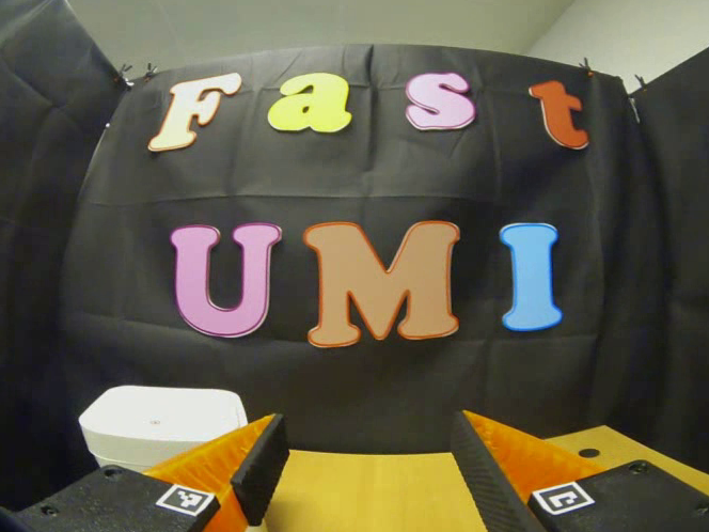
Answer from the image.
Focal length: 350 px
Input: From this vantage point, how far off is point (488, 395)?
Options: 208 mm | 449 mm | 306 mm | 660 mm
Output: 660 mm
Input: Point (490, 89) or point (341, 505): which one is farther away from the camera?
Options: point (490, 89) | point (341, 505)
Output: point (490, 89)
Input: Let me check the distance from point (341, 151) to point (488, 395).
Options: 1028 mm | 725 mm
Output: 725 mm
